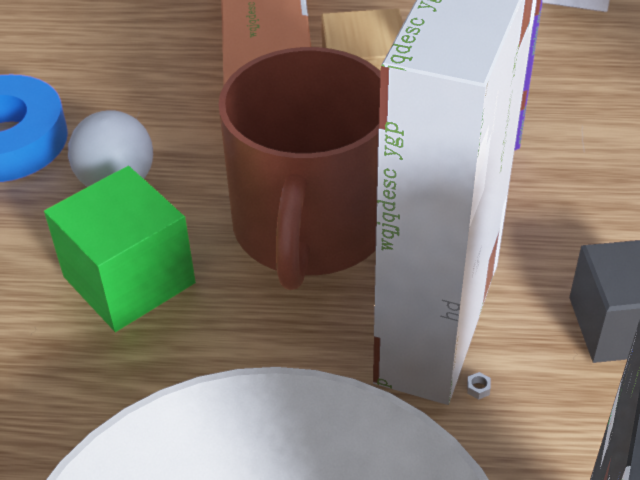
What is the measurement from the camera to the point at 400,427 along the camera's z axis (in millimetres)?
396

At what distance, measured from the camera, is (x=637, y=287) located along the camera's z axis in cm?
44.9

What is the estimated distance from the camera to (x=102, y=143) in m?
0.520

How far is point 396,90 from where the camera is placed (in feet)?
1.128

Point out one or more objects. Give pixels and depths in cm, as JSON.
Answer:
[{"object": "ball", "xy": [109, 146], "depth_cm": 52.1}, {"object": "cube", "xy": [122, 247], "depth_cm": 46.1}]

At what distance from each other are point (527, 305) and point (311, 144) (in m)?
0.141

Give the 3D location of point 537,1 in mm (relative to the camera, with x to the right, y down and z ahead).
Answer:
(103, -113, 500)

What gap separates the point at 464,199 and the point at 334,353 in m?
0.135

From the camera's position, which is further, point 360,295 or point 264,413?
point 360,295

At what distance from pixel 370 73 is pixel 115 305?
16.0 cm

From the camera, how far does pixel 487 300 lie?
19.53 inches

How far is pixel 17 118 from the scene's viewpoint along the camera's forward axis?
1.941 feet

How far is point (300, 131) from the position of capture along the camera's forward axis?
0.544m

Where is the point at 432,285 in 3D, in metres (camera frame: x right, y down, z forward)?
(0.043, 0.017, 0.404)

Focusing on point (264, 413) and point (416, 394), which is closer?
point (264, 413)

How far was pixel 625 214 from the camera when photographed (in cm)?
53.3

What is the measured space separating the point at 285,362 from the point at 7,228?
16.7 cm

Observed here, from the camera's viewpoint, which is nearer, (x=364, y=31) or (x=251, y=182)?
(x=251, y=182)
